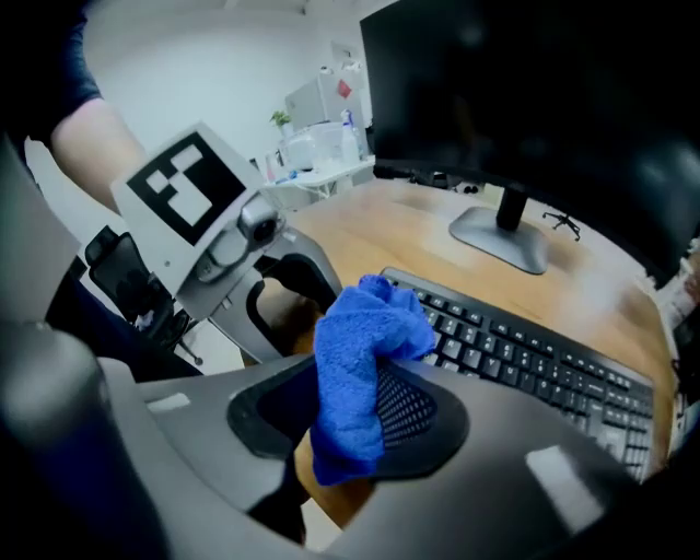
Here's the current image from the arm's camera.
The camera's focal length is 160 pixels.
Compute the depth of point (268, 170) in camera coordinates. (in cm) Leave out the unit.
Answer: 93.4
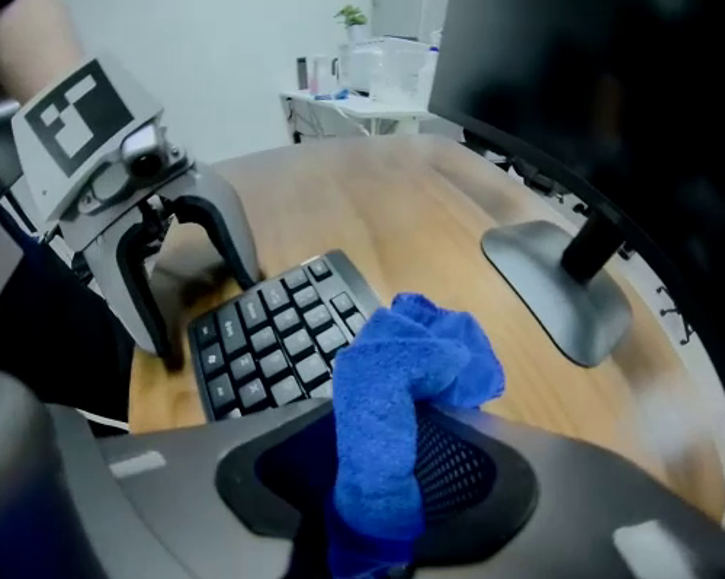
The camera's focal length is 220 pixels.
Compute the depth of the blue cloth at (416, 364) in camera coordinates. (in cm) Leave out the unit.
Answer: 8.7
